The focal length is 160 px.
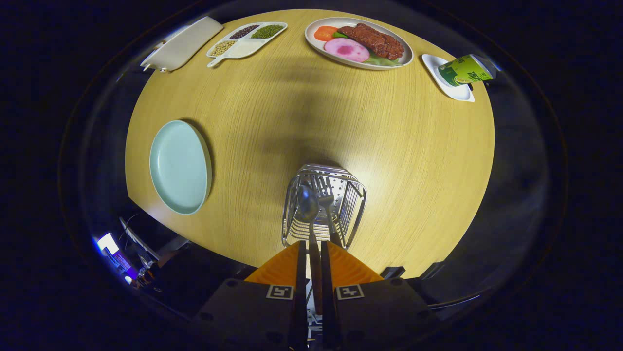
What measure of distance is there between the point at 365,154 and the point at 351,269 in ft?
0.616

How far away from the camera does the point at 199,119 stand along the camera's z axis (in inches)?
8.80

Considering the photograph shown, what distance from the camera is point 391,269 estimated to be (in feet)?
0.923

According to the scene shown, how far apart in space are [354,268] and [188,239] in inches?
17.84

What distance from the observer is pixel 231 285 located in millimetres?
57

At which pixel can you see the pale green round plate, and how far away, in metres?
(179, 166), 0.246 metres

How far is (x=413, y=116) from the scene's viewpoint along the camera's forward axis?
0.205 metres

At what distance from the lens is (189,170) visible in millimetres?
246

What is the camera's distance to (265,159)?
238 mm

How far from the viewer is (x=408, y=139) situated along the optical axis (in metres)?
0.216

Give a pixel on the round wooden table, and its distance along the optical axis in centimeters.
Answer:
(292, 107), 21.6 centimeters

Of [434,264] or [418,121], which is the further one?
[434,264]

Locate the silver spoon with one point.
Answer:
(308, 204)

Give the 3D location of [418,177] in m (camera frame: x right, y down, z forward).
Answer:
(0.173, -0.008, 0.230)

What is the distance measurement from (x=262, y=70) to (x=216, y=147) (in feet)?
0.580

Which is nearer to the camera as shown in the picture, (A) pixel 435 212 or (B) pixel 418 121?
(B) pixel 418 121

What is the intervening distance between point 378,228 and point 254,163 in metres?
0.247

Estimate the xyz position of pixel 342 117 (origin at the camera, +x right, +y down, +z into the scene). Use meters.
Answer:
(0.040, -0.109, 0.215)

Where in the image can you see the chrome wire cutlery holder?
[357, 204]

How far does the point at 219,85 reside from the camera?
20.4 cm

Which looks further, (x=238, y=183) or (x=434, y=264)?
(x=434, y=264)
